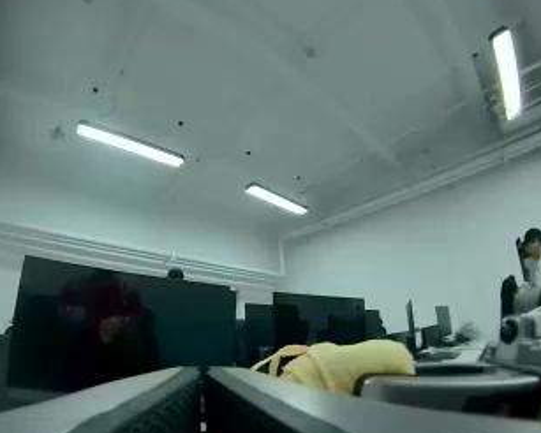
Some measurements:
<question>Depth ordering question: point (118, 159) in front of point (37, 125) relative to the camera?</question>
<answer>No.</answer>
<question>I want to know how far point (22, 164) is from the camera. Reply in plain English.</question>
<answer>Approximately 2.64 m.</answer>
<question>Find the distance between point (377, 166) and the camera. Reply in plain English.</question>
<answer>I'd say 4.30 m.</answer>
